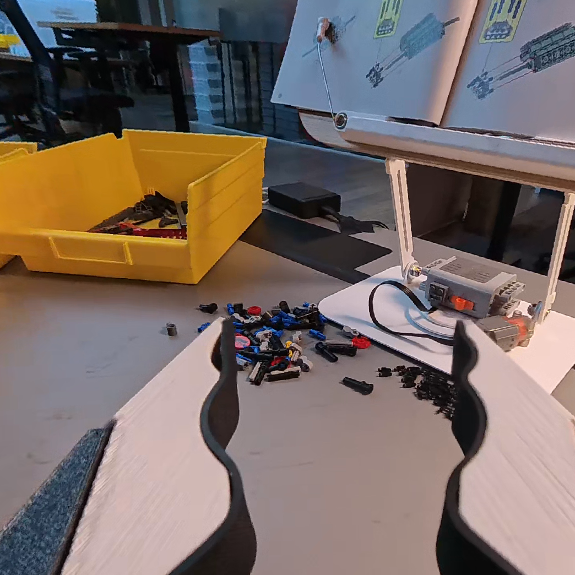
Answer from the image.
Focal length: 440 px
The estimated depth of pixel (x=105, y=526) from the camera is 0.069 m.
Seen from the camera, pixel (x=433, y=312) lies at a depth of 0.400 m.
The depth of pixel (x=4, y=384) is 0.346 m.
The depth at pixel (x=57, y=38) is 3.853 m.
The distance between the lens and pixel (x=349, y=338) is 0.385 m.
